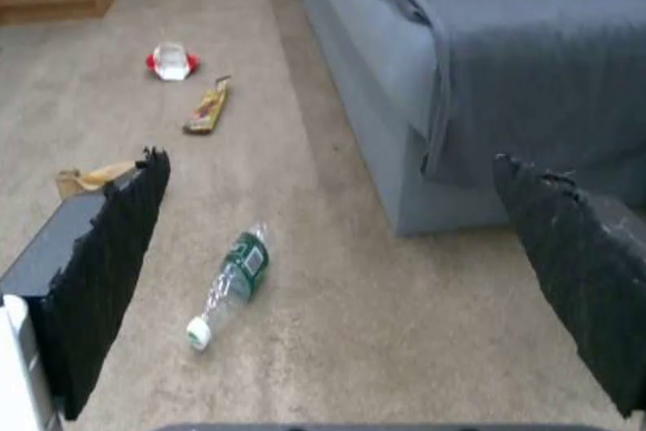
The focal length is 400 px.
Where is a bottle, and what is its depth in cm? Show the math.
Position in the image: (232, 285)
Edge pixels: (199, 350), (264, 229)
Apparent size = sqrt((264 - 199)^2 + (350 - 229)^2) = 137 px
Actual size: about 22.1 cm
Distance from the camera = focal length * actual size / apparent size = 400 * 22.1 / 137 = 64.5 cm
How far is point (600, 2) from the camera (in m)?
0.60
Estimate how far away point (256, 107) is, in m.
1.07
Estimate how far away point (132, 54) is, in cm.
131.9
